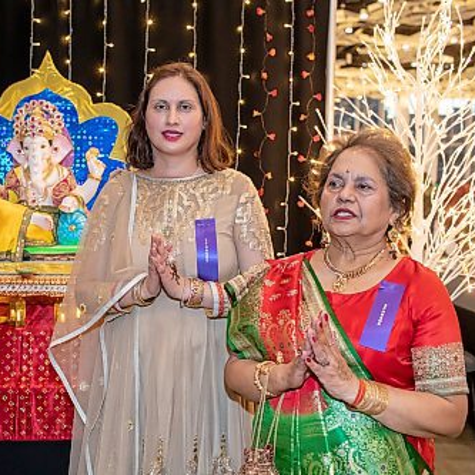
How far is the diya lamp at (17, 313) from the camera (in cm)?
362.1
